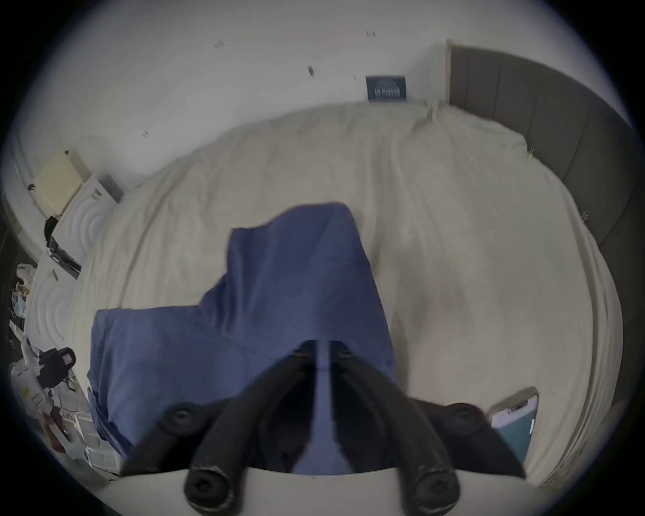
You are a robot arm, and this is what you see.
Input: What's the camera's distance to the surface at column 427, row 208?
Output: Looks like 0.215m.
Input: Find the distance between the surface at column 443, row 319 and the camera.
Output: Looks like 0.150m.
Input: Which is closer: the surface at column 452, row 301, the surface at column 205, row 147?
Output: The surface at column 452, row 301 is nearer the lens.
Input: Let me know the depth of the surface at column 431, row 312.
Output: Approximately 0.156m.
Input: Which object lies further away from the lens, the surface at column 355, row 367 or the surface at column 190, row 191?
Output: The surface at column 190, row 191 sits farther back.
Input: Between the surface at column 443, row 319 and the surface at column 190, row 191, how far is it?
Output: That's roughly 0.567m.
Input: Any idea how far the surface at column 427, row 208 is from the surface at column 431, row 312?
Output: About 0.133m apart.
